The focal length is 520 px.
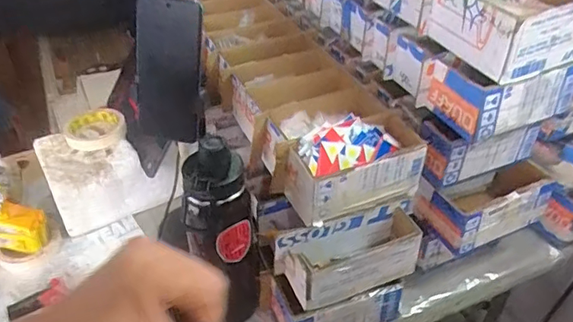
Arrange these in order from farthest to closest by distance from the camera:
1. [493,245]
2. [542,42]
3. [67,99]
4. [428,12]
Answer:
[67,99] → [493,245] → [428,12] → [542,42]

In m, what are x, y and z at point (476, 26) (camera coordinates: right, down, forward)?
(0.208, -0.148, 0.568)

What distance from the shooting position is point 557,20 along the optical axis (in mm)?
550

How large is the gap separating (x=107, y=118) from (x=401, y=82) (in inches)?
19.33

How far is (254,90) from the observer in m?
0.740

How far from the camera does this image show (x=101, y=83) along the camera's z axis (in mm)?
1288

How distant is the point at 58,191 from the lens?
790 mm

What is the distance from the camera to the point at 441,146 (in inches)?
25.96

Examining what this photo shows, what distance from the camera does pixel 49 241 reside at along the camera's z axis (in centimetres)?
79.8

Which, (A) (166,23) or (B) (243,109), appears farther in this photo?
(B) (243,109)

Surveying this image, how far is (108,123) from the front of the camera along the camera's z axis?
0.870 metres

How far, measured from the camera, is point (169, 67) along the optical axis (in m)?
0.638

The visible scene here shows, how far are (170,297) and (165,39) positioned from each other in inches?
15.36

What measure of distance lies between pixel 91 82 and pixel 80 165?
54.0cm

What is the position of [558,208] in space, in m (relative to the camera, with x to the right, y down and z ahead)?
(0.417, 0.073, 0.795)

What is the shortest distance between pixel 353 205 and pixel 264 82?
0.238 meters

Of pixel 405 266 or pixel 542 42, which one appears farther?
pixel 405 266

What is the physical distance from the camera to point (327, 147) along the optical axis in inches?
24.61

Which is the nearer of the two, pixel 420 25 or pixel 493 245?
pixel 420 25

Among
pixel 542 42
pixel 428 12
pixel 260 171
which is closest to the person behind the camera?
pixel 542 42

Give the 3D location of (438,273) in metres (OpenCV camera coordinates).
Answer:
(0.227, 0.168, 0.774)

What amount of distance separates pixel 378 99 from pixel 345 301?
28.1cm

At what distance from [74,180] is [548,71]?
67.0 cm
